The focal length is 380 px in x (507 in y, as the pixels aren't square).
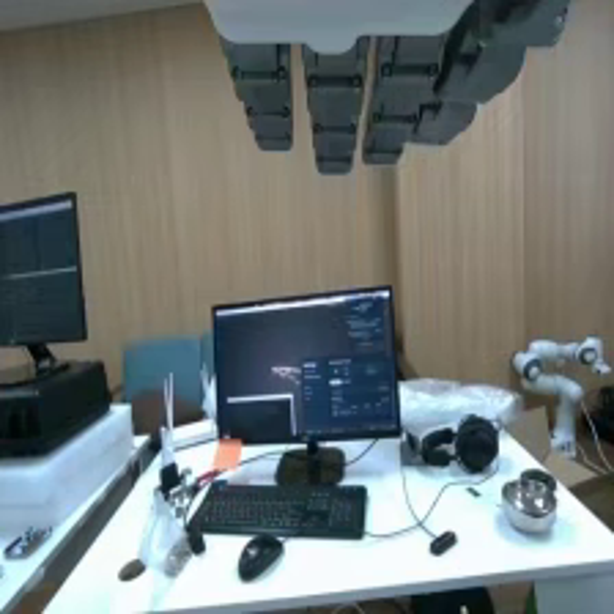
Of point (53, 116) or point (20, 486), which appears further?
point (53, 116)

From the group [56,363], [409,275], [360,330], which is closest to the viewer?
[360,330]

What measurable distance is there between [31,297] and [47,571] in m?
0.588

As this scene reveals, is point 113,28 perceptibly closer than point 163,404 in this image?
No

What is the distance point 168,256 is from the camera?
284.2cm

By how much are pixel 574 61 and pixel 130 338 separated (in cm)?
370.4

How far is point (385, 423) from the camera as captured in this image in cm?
108.0

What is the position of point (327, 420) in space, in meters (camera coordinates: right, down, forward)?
(0.049, 0.255, 1.104)

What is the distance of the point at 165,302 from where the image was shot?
112.94 inches

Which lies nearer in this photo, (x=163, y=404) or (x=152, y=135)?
(x=163, y=404)

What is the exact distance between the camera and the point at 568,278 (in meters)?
2.850

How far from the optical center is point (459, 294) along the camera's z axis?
8.363 ft

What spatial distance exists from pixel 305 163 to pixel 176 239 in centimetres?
106.1

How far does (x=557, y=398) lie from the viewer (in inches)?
105.32

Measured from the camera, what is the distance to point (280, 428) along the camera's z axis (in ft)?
3.687

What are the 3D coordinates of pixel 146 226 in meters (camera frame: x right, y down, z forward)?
(-1.243, -0.452, 2.832)

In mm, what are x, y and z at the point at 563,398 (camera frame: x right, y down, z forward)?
(1694, 474, 2501)

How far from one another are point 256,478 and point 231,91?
7.501 ft

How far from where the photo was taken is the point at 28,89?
109.87 inches

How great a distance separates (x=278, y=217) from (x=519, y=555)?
2312 mm

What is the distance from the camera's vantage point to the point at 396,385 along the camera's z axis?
1082 mm

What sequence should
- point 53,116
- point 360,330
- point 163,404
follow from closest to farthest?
point 360,330 < point 163,404 < point 53,116

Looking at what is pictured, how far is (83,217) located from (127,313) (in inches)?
25.11
